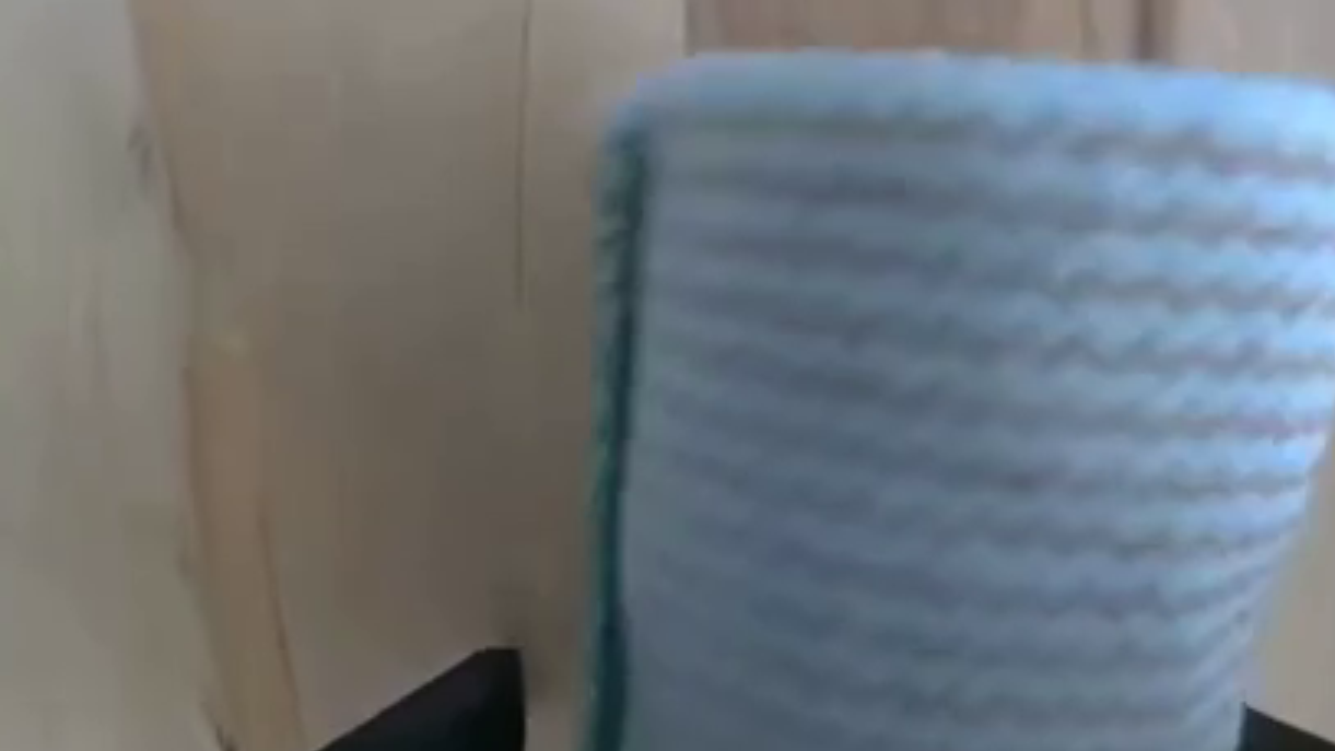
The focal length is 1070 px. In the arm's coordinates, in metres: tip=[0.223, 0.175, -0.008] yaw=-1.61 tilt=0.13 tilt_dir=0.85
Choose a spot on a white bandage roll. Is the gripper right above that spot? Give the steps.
White bandage roll: pixel (992, 539)
Where the gripper would land: (819, 690)
Gap right in the picture ≈ 0.010 m
Gap up in the picture ≈ 0.027 m
Picture right, in the arm's axes = (cos(yaw), sin(yaw)) = (cos(-1.61), sin(-1.61)) = (-0.039, -0.999)
Picture up, in the arm's axes = (-sin(yaw), cos(yaw)) = (0.999, -0.039)
Move = gap right × picture right + gap up × picture up = 0.010 × (-0.039, -0.999) + 0.027 × (0.999, -0.039) = (0.027, -0.011) m
Target = tip + move = (0.223, 0.175) + (0.027, -0.011) = (0.250, 0.164) m
Length of the move = √(0.027² + (-0.011)²) = 0.029 m
Lined up (within 0.02 m)? 0.029 ≥ 0.02, so no
